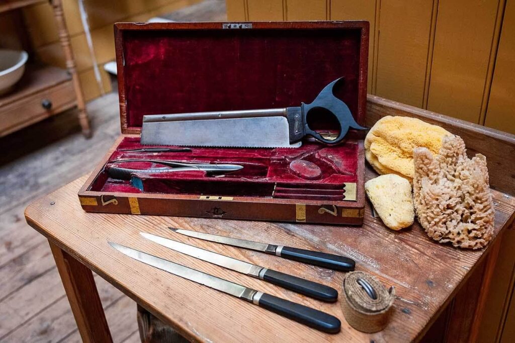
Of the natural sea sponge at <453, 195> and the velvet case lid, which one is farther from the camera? the velvet case lid
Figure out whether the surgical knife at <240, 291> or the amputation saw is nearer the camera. the surgical knife
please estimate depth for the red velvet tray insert around 107 centimeters
